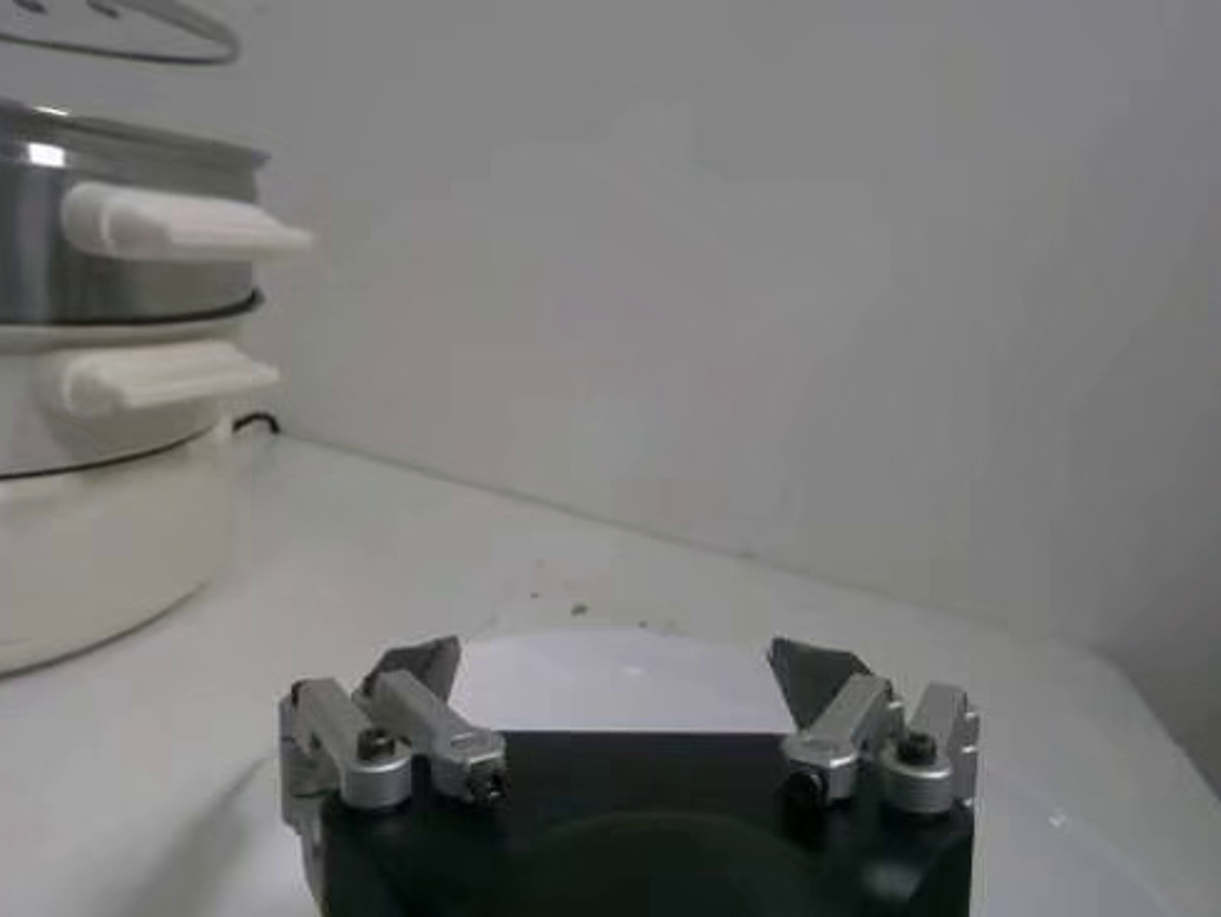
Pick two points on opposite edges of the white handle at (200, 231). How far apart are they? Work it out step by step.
Physical size: about 9.0 cm
Endpoints: (63, 214), (308, 245)
Size in pixels = sqrt((308 - 63)^2 + (245 - 214)^2) = 247 px
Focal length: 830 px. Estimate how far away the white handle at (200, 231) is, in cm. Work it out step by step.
Depth = focal length * physical size / size in pixels = 830 * 9.0 / 247 = 30.2 cm
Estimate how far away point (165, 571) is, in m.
0.38
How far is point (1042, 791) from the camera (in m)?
0.39
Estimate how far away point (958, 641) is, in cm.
53.8
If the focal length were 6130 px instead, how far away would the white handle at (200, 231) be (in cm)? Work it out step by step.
Depth = focal length * physical size / size in pixels = 6130 * 9.0 / 247 = 223.4 cm
